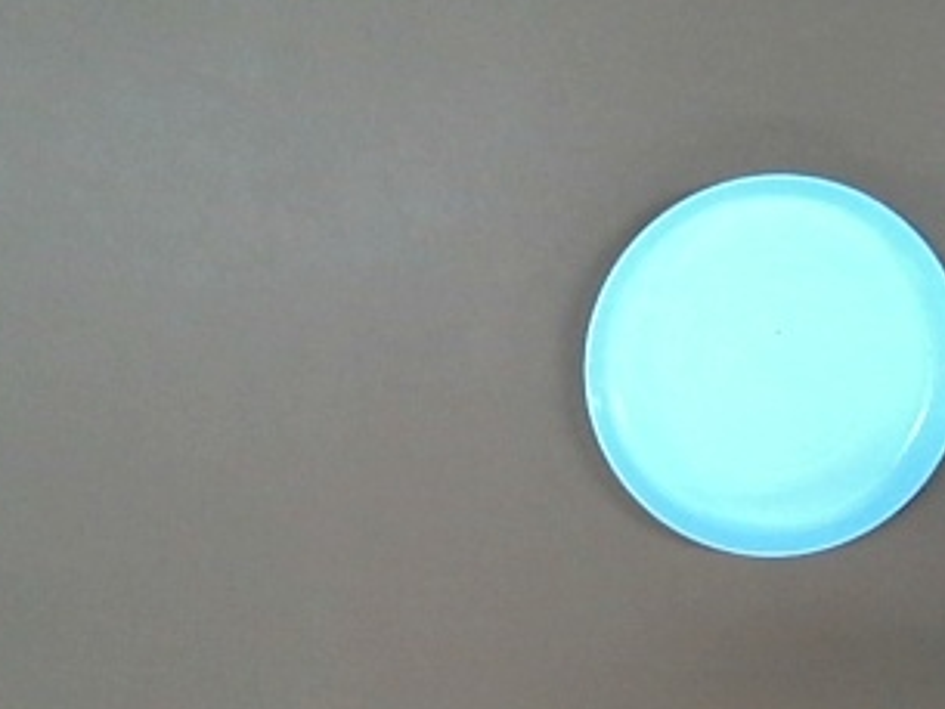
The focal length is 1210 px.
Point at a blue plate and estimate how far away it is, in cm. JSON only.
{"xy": [773, 348], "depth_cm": 59.3}
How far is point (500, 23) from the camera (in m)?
0.578
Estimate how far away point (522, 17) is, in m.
0.577
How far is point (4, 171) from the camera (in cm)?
60.0
